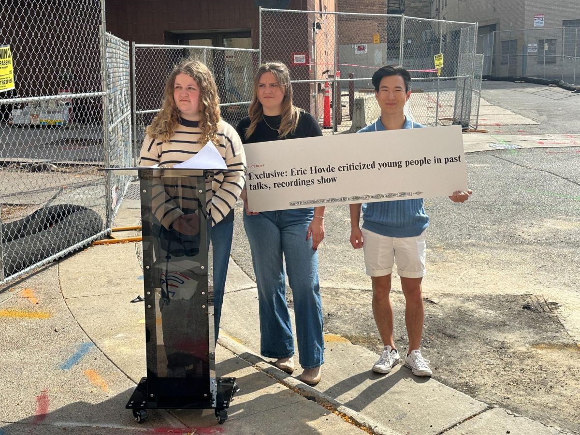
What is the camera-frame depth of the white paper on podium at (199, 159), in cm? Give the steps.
Edge pixels: (173, 165), (227, 167)
True span across the line of sight ≈ 26.0 cm
Span in the image = √((227 - 173)² + (167 - 165)²) = 54 px
Focal length ≈ 640 px
Depth = focal length · true span / span in the image = 640 · 26.0 / 54 = 308.1 cm
